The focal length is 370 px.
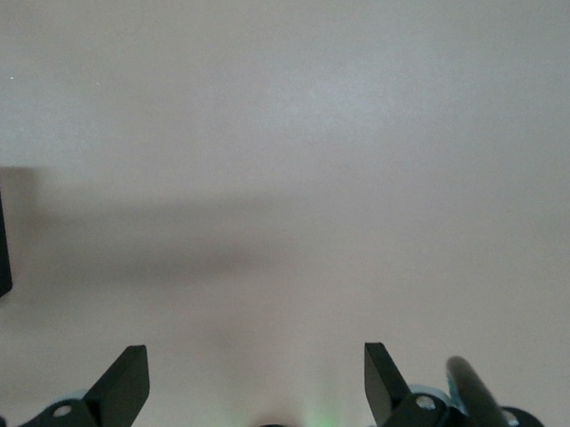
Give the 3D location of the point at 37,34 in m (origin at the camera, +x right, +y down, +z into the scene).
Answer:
(-0.399, -0.289, 0.585)

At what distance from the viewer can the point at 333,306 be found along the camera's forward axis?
673mm

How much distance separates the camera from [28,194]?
2.084 ft

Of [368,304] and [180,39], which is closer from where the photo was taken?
[180,39]

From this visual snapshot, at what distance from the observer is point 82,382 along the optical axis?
0.708 meters

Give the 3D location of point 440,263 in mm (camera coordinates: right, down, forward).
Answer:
(277, 89, 656)

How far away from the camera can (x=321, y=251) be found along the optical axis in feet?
2.145

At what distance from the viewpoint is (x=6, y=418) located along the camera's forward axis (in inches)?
28.47

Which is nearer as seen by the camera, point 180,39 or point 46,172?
point 180,39

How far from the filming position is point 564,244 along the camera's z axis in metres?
0.649

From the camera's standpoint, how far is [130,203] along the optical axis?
2.093 feet

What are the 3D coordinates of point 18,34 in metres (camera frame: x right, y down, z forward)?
(-0.429, -0.289, 0.585)

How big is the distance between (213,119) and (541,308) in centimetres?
68.1

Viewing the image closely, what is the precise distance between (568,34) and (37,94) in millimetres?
863

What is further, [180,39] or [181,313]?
[181,313]

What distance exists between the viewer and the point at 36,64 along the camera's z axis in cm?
59.3

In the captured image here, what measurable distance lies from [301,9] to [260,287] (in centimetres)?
47.0

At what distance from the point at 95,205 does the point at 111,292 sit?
165 millimetres

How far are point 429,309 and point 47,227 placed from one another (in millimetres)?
707

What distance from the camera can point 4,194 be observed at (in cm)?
63.4

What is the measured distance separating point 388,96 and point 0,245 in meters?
0.708
